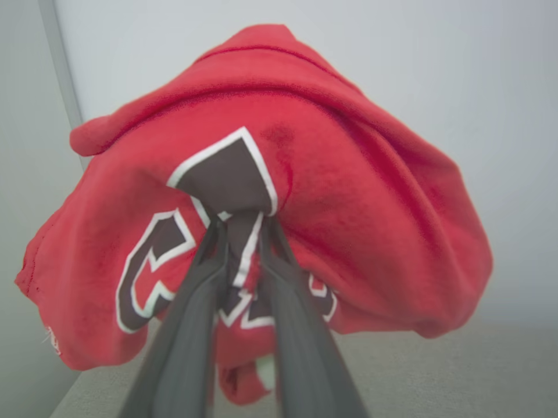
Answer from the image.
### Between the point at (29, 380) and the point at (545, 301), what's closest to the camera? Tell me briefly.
The point at (29, 380) sits closer.

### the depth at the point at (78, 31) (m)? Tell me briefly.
Close to 0.444 m.

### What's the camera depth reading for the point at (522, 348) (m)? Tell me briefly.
I'd say 0.396 m.

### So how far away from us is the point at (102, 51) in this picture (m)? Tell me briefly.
0.455 m.

